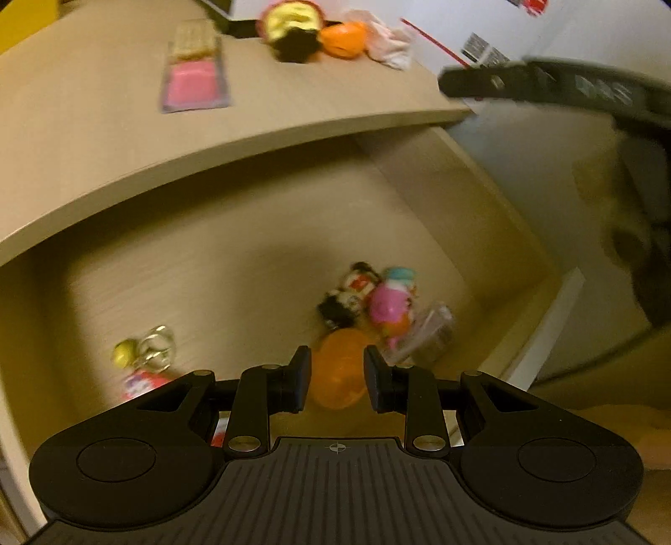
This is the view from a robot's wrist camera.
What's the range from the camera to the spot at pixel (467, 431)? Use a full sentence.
The distance from the camera to the spot at pixel (467, 431) comes out to 76 mm.

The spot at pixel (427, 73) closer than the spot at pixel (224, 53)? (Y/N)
N

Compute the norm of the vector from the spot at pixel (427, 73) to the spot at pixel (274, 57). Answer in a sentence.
The estimated distance from the spot at pixel (274, 57) to the spot at pixel (427, 73) is 174 mm.

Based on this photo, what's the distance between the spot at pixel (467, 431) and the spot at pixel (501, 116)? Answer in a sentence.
The distance from the spot at pixel (467, 431) to the spot at pixel (501, 116) is 306 mm.

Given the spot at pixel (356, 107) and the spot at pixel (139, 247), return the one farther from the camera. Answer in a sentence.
Of the spot at pixel (356, 107) and the spot at pixel (139, 247), the more remote from the camera is the spot at pixel (139, 247).

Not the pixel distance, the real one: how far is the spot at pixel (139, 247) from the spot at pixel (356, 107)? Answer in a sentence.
The spot at pixel (139, 247) and the spot at pixel (356, 107) are 207 mm apart.

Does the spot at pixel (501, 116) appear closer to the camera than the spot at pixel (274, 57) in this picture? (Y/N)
N

